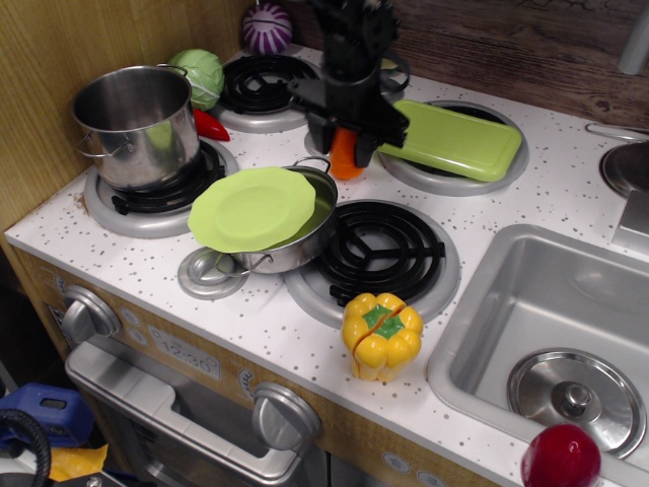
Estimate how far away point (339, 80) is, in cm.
43.4
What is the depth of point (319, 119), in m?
0.497
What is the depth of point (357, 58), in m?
0.419
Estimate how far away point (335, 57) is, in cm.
43.0
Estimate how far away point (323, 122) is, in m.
0.498
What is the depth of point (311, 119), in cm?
49.7
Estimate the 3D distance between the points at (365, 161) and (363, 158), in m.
0.004
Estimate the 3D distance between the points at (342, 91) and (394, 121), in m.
0.048
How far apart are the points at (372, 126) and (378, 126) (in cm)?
0.5
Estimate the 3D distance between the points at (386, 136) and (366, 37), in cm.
9.6
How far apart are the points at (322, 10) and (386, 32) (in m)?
0.045
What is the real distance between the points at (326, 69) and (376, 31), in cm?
5.2
